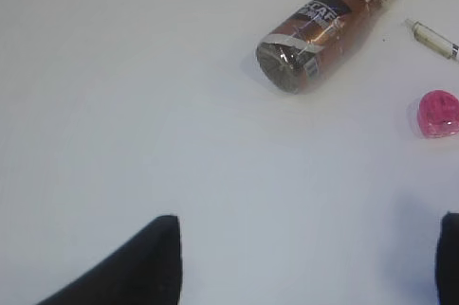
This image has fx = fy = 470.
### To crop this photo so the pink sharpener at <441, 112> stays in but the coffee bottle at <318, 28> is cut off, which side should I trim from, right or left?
left

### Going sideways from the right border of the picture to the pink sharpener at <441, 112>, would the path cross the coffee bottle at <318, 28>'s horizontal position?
no

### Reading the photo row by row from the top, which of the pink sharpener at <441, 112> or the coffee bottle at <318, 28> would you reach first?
the coffee bottle

